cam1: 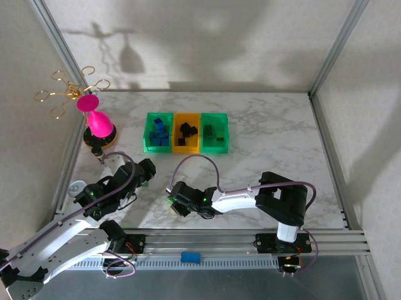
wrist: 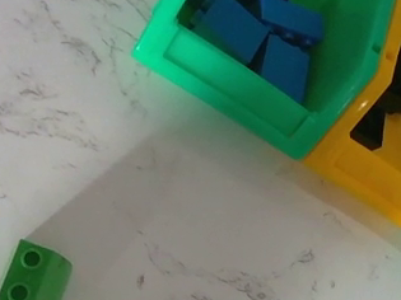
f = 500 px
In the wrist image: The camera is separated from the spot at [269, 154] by 33.8 cm.
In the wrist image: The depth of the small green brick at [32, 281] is 21.3 cm.
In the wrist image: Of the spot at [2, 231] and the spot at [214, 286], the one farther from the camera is the spot at [214, 286].
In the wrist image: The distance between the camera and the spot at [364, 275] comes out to 34.2 cm.
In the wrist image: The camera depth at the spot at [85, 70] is 29.5 cm.
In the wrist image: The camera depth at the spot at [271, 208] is 32.4 cm.
